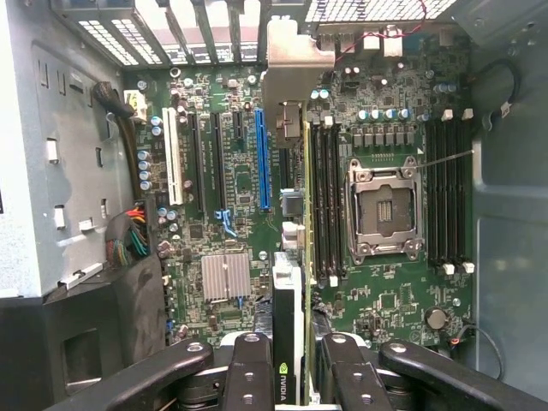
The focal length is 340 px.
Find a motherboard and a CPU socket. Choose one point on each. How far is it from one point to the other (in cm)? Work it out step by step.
Motherboard: at (385, 117), depth ≈ 31.9 cm
CPU socket: at (383, 196), depth ≈ 32.6 cm
Offset in the image plane ≈ 7.5 cm
Depth offset = 32.6 − 31.9 = 0.7 cm
Distance = √(offset in the image plane² + depth offset²) = √(7.5² + 0.7²) = 7.5 cm
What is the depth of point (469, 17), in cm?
25.8
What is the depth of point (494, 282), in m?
0.312
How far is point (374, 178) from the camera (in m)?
0.322
